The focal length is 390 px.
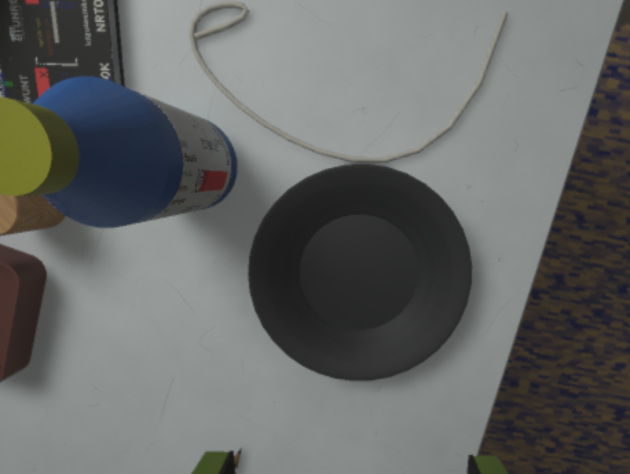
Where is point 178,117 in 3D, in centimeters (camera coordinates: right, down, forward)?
(-6.6, -5.7, 20.1)

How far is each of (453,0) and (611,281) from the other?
3.371ft

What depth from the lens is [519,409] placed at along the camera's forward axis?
102.9 centimetres

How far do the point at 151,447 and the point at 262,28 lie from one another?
0.33m

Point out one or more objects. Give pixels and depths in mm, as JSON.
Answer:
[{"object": "book", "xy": [21, 25], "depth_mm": 265}, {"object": "bottle", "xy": [98, 153], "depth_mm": 152}, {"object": "cylinder", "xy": [2, 210], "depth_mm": 251}, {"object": "plate", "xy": [359, 272], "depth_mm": 276}]

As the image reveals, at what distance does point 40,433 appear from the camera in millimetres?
325

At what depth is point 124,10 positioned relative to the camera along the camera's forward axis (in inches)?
10.63

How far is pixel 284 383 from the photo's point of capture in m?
0.30

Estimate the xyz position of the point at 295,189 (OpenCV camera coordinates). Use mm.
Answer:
(-11, -30, 256)

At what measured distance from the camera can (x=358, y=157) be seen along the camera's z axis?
0.27m

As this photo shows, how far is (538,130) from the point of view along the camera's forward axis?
0.26 meters

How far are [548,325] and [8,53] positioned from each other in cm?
115.3

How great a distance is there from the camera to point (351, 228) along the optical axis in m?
0.27

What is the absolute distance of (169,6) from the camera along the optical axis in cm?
26.7
